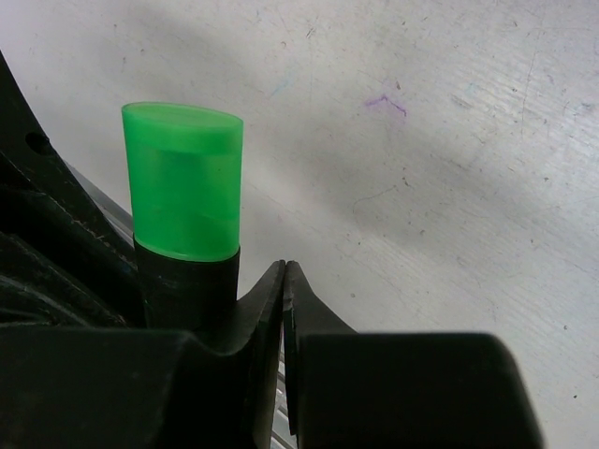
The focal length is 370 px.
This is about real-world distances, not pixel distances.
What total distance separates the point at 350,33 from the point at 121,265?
19.0 cm

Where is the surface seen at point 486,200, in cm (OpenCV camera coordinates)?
(10.8, -1.7, 21.1)

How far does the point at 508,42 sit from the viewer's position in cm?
19.1

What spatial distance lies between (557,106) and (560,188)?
1.69 inches

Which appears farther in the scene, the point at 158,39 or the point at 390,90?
the point at 158,39

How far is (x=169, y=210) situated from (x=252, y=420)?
49 millimetres

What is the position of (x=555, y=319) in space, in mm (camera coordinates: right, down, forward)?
(148, 52, 209)

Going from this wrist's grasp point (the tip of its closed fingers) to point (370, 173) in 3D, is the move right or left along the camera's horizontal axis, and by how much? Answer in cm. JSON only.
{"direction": "right", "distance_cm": 5.1}

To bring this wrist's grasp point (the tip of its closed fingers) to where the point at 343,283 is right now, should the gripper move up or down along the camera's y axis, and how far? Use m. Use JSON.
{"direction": "down", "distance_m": 0.022}

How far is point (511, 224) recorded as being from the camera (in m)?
0.208

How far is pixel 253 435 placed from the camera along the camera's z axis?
0.072m

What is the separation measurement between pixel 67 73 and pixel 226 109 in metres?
0.175

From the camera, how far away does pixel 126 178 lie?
12.81 inches

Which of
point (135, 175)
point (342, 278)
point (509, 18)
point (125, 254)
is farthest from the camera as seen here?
point (342, 278)

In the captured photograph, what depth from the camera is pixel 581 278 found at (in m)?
0.200

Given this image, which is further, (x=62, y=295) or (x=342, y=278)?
(x=342, y=278)

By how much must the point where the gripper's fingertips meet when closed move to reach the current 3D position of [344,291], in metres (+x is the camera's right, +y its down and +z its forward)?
(0.038, 0.027, 0.112)

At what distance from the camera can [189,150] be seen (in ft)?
0.262

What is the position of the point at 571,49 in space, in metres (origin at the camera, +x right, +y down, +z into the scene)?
(0.135, -0.090, 0.181)

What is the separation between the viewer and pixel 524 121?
0.195m

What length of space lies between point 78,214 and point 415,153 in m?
0.181

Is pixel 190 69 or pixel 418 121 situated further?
pixel 190 69

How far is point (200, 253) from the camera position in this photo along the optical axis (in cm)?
9.2

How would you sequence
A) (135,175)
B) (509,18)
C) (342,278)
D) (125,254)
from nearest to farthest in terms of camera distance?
(135,175) → (125,254) → (509,18) → (342,278)

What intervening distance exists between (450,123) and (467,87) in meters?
0.020

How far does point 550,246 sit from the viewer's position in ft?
0.665

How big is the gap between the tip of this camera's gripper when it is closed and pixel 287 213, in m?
0.121
